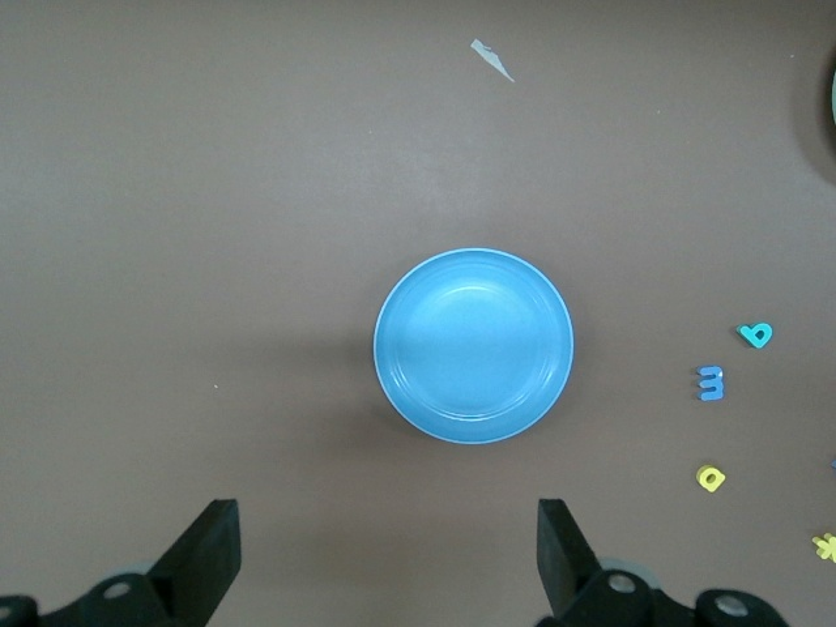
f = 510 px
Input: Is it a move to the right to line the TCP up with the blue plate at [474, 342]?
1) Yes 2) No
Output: 1)
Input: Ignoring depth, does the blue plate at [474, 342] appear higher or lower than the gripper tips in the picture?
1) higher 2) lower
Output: 1)
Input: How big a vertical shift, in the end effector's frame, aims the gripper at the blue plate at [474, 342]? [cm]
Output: 0.7 cm up.
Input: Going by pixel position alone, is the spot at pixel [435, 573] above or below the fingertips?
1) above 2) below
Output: 2)
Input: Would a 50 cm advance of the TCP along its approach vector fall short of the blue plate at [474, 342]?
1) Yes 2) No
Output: 2)
